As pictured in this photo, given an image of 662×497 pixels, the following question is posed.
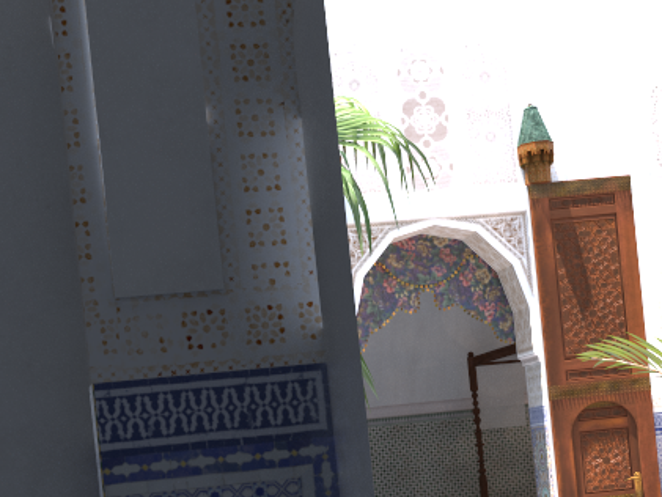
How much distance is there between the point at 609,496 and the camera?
774 cm

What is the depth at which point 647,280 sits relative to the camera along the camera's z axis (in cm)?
811

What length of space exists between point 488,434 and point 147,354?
908 cm

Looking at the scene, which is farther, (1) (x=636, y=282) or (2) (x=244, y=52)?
(1) (x=636, y=282)

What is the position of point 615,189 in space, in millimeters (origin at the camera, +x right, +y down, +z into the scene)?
(1577, -304, 8021)

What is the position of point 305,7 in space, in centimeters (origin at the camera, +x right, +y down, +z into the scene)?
(-3, -29, 179)

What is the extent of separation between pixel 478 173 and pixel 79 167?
6.32m

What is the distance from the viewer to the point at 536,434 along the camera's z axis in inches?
314

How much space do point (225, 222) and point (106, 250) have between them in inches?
6.3

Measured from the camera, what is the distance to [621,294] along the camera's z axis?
7.93 meters

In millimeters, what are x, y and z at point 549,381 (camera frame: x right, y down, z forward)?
(1216, 745, 7789)

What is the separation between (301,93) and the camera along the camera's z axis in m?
1.84

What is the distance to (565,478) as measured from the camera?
771 cm

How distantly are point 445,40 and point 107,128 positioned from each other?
6.43 meters

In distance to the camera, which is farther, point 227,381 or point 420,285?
point 420,285

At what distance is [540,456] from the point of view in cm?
795

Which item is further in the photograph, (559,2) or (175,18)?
(559,2)

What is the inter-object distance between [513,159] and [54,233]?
6.39 metres

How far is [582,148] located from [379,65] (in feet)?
4.11

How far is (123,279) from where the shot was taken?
176 cm

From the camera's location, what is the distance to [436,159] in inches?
313
